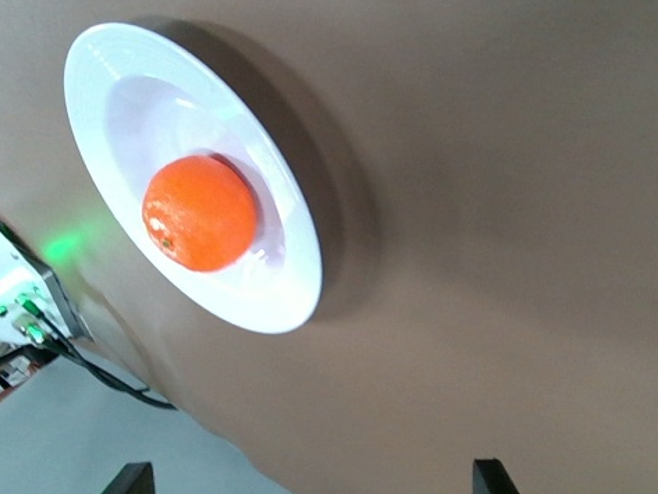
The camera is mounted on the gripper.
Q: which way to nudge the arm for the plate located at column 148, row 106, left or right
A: Left.
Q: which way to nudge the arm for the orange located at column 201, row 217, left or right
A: Left.
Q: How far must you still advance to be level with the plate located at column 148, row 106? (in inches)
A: Roughly 7.8 in.
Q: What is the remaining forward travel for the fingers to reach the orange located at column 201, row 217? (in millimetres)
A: Roughly 168 mm.
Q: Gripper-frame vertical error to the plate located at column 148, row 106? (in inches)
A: Up 5.7 in.
